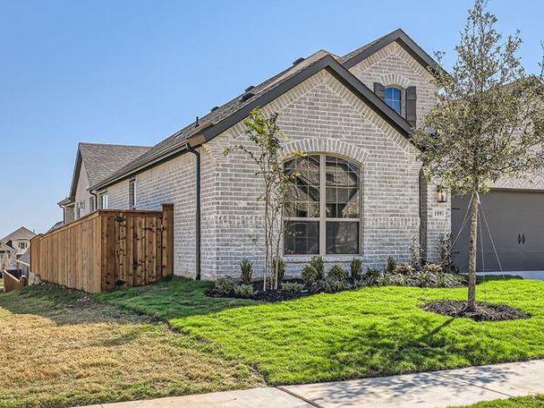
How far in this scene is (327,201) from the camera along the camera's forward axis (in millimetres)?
15051

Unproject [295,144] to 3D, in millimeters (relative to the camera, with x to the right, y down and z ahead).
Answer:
(531, -1333, 14658)

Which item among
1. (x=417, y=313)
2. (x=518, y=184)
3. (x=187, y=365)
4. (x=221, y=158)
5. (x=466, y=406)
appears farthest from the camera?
(x=518, y=184)

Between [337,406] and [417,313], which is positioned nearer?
[337,406]

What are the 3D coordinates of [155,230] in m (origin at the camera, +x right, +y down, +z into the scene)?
(-2.82, 0.63, 15.89)

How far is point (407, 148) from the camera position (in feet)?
52.5

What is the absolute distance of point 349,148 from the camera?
49.8ft

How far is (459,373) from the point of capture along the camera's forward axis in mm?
7923

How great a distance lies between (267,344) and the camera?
8662 mm

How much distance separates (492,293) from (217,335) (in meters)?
6.44

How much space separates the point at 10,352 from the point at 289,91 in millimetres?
8482

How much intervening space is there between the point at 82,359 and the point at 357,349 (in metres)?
3.45

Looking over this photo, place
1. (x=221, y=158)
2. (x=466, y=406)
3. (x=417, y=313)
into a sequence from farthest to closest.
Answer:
(x=221, y=158), (x=417, y=313), (x=466, y=406)

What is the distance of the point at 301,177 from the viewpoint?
581 inches

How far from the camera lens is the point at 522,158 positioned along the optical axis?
11627mm

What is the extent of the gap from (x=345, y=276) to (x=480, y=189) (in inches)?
144

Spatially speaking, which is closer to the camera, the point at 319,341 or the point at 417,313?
the point at 319,341

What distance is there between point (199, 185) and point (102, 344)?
6444 mm

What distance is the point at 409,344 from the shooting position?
29.4 ft

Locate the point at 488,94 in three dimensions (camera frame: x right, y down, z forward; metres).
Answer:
(3.66, -1.86, 11.03)

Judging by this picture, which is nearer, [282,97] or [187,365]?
[187,365]

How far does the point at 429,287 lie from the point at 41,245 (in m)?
15.3

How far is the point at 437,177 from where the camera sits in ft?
41.1
